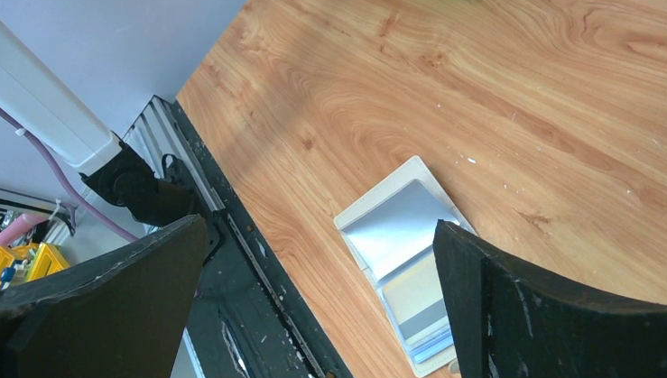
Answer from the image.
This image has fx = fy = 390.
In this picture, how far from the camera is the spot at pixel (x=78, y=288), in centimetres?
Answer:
approx. 8 centimetres
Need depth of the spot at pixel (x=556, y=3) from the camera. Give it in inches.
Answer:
approx. 14 inches
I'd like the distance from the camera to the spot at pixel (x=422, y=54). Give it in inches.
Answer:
approx. 16 inches
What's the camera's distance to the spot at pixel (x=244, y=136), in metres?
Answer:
approx. 0.54 metres
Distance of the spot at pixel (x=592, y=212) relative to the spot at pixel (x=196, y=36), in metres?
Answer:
approx. 0.69 metres
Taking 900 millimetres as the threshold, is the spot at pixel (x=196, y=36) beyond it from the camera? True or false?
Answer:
false
